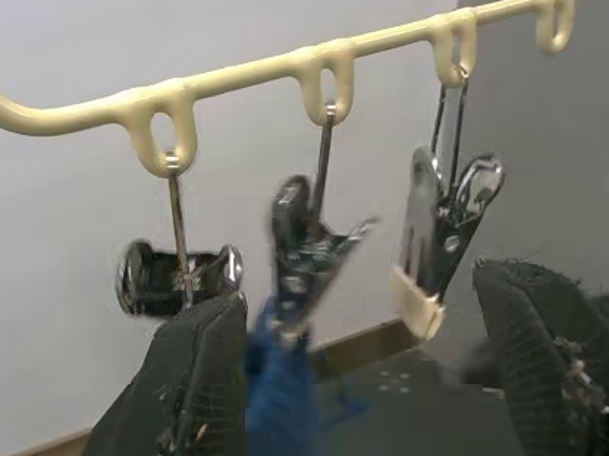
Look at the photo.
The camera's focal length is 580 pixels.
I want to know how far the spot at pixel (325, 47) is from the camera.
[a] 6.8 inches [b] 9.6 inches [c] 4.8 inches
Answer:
[a] 6.8 inches
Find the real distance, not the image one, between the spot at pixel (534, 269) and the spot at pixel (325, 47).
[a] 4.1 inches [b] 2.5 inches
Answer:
[a] 4.1 inches
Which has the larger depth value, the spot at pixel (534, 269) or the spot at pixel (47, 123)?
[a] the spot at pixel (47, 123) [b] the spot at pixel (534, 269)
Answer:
[a] the spot at pixel (47, 123)
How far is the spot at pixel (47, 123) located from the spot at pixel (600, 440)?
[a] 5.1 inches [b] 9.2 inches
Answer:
[a] 5.1 inches
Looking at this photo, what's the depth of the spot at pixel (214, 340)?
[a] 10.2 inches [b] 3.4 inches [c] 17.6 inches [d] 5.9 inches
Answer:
[b] 3.4 inches
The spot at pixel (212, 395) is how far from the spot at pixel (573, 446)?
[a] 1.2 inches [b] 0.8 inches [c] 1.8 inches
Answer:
[c] 1.8 inches
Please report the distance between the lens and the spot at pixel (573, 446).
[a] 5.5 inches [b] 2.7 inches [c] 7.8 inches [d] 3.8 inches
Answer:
[b] 2.7 inches
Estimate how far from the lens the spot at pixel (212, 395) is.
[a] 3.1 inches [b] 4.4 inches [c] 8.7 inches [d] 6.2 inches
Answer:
[a] 3.1 inches
